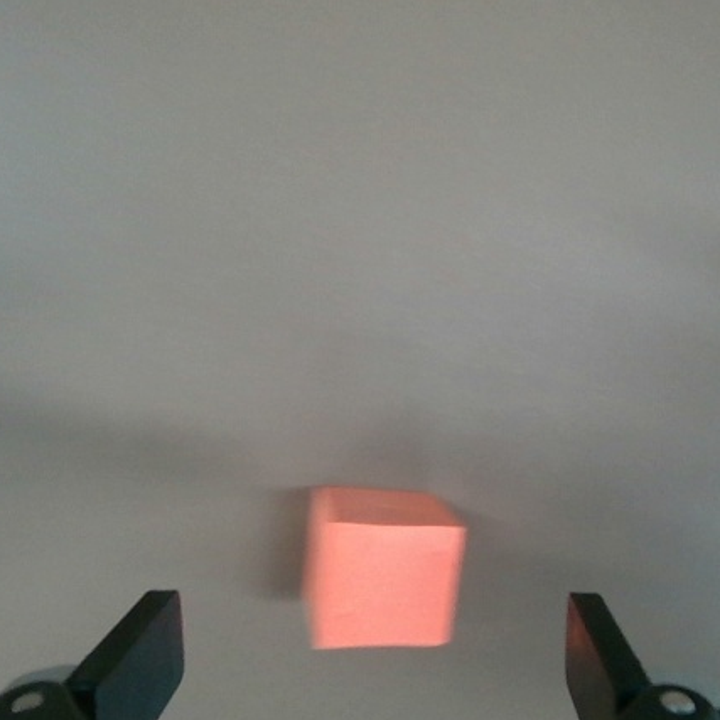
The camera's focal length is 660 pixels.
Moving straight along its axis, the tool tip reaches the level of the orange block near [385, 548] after 12.0 cm.
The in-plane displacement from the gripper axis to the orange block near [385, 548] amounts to 0.3 cm to the left and 2.1 cm down.
